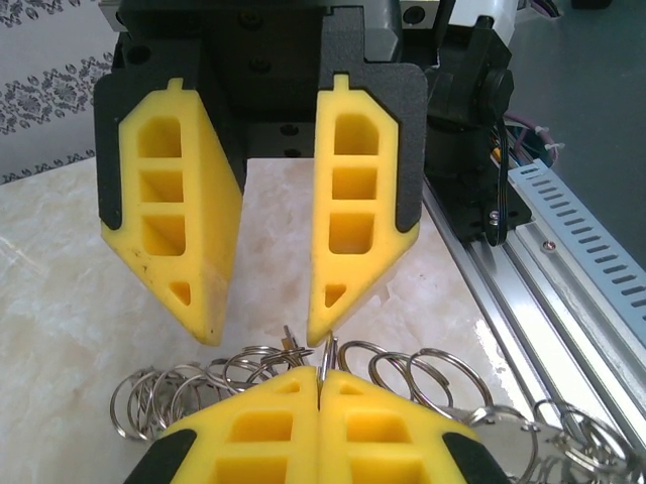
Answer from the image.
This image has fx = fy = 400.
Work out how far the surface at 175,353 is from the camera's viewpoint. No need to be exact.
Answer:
36 cm
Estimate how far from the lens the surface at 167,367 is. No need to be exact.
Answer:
35 cm
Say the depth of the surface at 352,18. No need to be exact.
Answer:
10 cm
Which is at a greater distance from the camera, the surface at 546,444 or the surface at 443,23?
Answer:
the surface at 546,444
